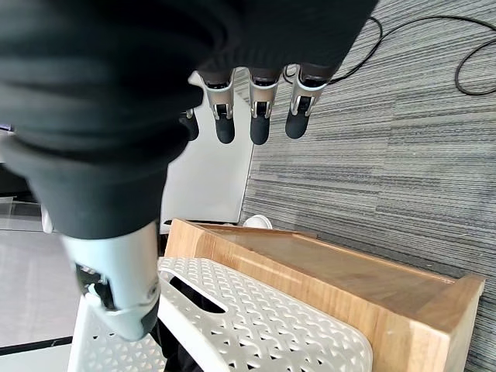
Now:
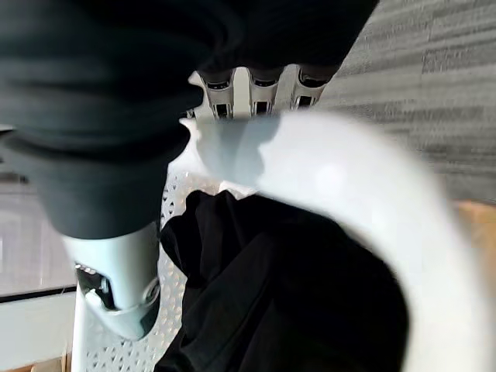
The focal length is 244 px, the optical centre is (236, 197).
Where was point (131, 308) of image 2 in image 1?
on the gripper
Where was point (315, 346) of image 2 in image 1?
out of view
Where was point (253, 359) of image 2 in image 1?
out of view
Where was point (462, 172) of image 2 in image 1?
[424, 234]
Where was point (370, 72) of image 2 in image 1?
[345, 139]
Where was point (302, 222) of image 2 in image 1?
hidden
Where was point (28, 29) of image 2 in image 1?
on the gripper
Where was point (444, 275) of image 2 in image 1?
out of view
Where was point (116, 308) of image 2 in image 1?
on the gripper
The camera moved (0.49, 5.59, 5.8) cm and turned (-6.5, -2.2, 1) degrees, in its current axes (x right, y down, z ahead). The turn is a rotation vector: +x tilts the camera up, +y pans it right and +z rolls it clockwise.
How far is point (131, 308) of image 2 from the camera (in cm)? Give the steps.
Same point in image 1: it moves with the camera, so can't triangulate
Depth by eye ≈ 7.3 cm
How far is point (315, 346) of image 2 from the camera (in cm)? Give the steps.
Same point in image 1: out of view, so can't triangulate
Depth by eye ≈ 10.5 cm
